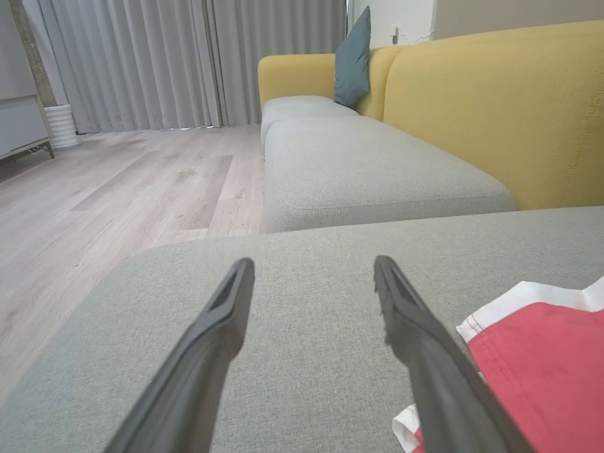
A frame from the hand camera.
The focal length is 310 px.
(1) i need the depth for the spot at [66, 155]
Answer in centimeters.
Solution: 264.2 centimeters
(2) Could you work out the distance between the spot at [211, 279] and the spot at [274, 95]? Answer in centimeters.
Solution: 266.6 centimeters
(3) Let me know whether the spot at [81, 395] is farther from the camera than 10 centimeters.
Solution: yep
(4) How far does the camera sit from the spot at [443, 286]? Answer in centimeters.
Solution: 31.3 centimeters
